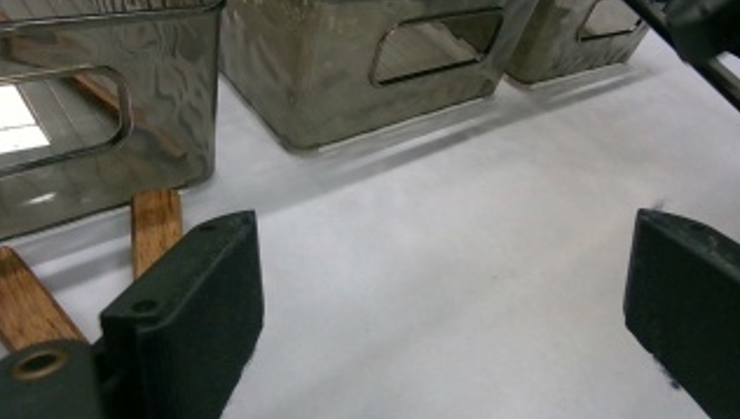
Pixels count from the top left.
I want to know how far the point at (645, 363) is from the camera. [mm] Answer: 195 mm
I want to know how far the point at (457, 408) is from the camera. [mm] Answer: 167 mm
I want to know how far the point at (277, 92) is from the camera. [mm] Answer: 222 mm
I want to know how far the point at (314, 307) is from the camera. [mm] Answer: 182 mm
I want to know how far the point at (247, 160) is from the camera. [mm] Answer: 225 mm
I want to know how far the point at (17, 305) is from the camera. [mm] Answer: 148 mm
